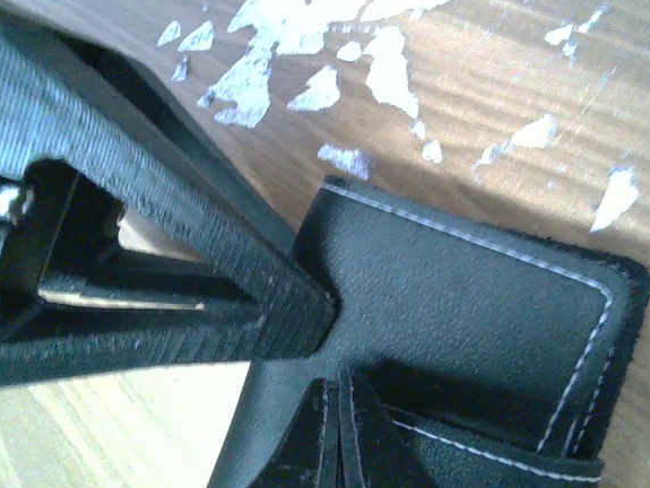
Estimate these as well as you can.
(1) Less than 3.1 in from the camera: is that where the point at 372,26 is?
Solution: no
(2) Estimate depth: the point at 468,14.
Solution: ~4.8 in
(3) Give the depth of the point at 481,279 relative to the camera.
Solution: ~3.4 in
